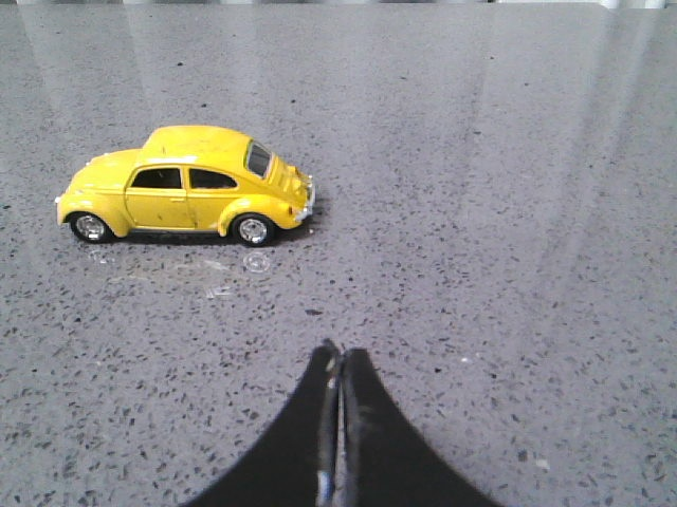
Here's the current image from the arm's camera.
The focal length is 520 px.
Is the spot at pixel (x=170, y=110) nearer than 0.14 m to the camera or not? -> nope
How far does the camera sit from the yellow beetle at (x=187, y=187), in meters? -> 0.216 m
